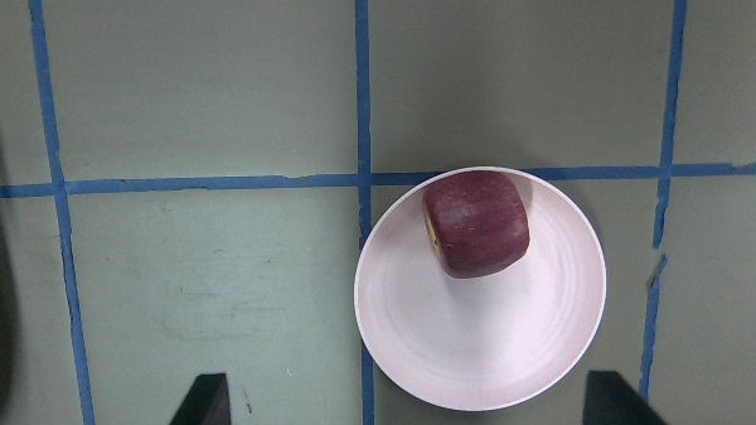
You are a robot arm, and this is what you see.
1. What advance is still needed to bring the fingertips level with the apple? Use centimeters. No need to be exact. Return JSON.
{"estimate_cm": 24}
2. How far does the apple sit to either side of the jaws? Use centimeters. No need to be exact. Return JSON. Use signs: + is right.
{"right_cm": 6}
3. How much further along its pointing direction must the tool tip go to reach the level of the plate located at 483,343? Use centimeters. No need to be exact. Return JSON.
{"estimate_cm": 32}
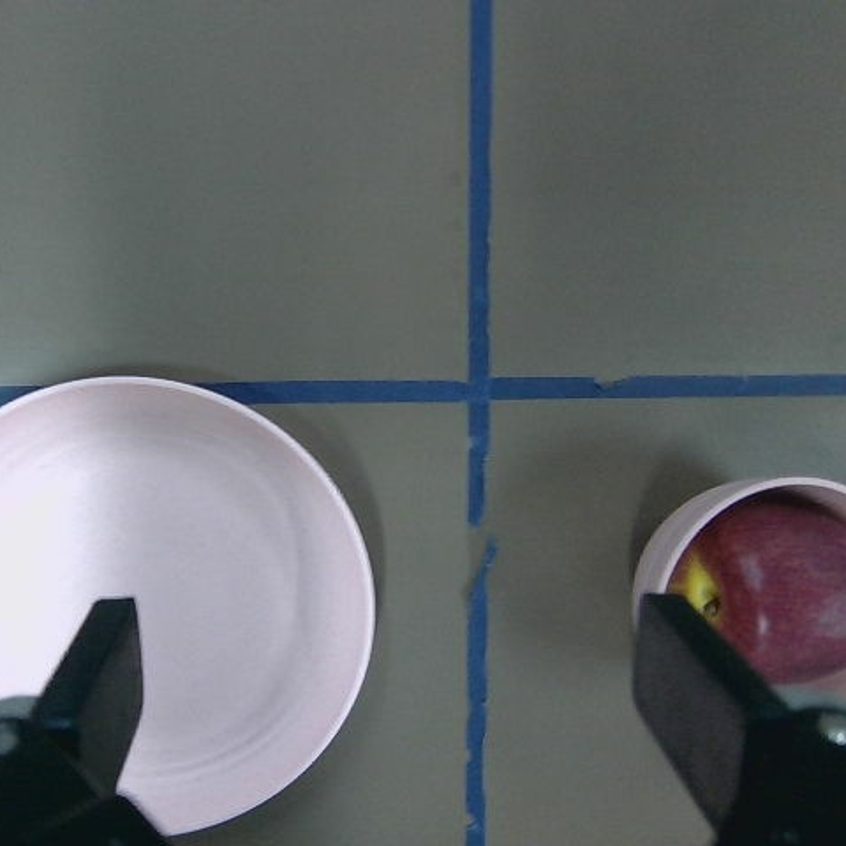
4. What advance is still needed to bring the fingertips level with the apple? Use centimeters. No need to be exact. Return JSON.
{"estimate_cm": 15}
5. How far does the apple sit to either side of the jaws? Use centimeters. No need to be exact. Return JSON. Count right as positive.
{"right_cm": 16}
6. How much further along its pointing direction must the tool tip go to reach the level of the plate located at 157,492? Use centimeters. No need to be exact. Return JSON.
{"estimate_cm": 16}
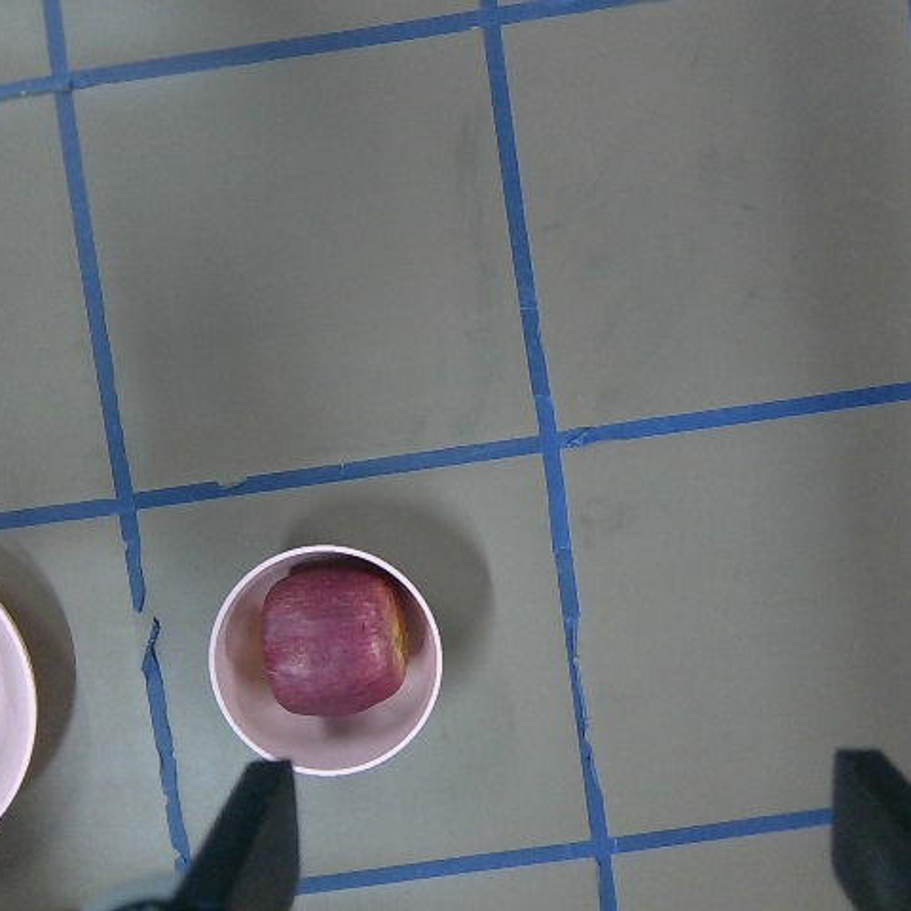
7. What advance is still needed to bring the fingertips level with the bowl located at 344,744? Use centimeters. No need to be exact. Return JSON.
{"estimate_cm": 31}
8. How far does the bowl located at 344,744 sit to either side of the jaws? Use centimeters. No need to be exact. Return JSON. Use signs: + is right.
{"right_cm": -10}
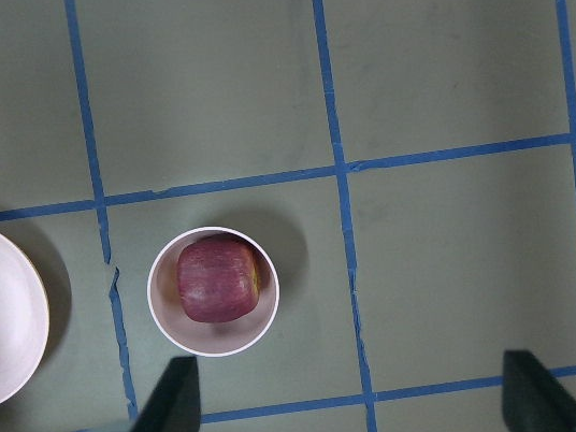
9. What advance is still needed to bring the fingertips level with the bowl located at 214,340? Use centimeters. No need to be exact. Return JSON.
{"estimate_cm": 32}
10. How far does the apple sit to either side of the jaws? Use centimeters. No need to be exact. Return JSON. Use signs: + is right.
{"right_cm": -10}
